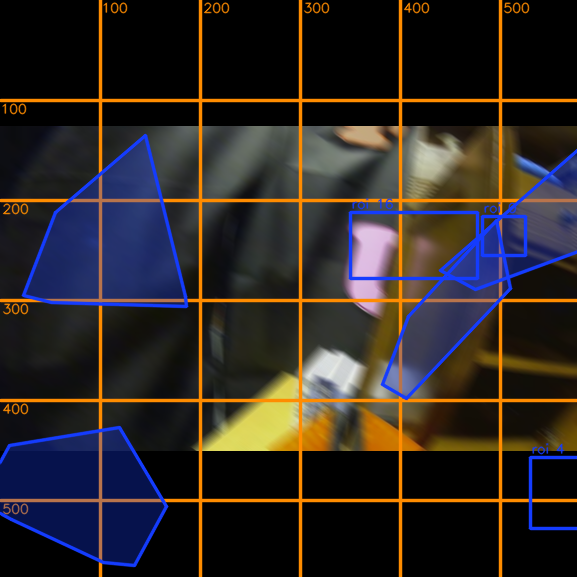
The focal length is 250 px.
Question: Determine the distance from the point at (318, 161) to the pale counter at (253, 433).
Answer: 846 mm

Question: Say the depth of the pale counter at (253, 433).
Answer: 488 mm

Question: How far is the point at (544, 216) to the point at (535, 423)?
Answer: 643 mm

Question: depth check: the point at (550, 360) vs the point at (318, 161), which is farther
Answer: the point at (318, 161)

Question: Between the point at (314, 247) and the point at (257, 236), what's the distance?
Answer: 166 mm

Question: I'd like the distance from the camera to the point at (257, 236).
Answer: 627 mm

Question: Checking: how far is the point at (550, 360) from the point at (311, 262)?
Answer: 689 mm

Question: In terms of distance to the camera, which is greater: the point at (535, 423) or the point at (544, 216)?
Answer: the point at (535, 423)

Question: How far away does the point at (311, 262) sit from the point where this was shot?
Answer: 696 mm

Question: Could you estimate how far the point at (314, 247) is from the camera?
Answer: 682 mm

